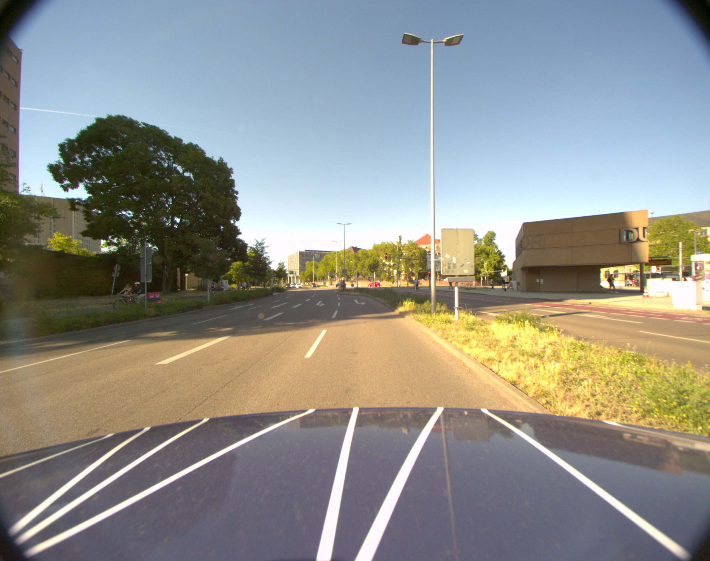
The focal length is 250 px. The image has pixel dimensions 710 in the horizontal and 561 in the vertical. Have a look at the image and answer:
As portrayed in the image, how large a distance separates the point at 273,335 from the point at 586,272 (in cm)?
3371

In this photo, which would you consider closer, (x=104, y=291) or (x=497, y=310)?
(x=497, y=310)

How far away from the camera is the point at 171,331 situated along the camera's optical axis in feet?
32.4

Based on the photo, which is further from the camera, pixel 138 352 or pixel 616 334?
pixel 616 334

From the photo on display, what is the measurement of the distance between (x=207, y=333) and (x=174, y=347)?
198cm

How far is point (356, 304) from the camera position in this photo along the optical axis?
1854 centimetres

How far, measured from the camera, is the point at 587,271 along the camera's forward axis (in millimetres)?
27064

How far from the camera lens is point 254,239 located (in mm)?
30260

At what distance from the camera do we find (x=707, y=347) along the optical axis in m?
5.99

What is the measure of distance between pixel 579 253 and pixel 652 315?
1708cm

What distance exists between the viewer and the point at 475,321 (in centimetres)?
977

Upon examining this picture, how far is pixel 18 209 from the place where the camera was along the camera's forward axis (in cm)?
735

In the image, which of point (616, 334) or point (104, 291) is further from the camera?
point (104, 291)

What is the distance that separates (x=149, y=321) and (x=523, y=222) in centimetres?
3246

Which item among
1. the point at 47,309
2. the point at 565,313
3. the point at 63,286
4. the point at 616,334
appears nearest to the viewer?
the point at 616,334

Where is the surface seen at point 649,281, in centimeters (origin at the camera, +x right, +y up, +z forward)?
(2489, 13, 2115)

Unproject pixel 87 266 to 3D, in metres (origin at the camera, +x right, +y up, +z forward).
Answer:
(-30.24, 1.94, 28.03)

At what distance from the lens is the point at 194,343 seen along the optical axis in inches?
301

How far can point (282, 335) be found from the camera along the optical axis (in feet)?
27.4

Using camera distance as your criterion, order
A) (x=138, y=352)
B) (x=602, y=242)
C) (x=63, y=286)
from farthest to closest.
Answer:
1. (x=63, y=286)
2. (x=602, y=242)
3. (x=138, y=352)

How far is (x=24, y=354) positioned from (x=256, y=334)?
19.6 feet

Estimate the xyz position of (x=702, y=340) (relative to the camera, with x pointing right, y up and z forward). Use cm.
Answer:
(923, -151, 665)

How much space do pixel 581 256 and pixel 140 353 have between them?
33057mm
